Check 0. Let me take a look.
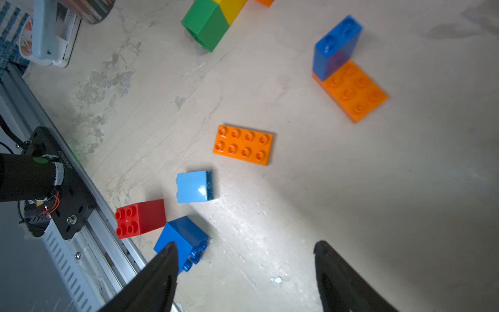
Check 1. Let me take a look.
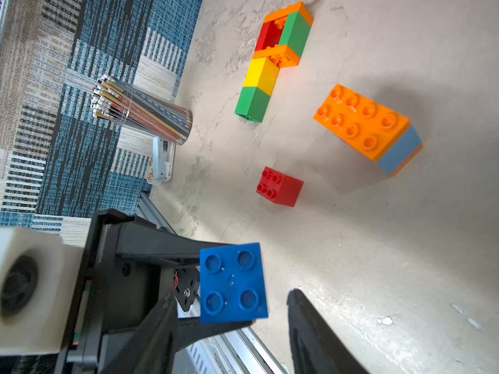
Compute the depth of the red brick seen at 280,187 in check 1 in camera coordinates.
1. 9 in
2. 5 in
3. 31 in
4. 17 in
1.
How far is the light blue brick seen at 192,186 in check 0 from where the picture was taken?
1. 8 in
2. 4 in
1.
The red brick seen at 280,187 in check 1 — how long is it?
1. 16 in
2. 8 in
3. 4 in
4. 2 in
4.
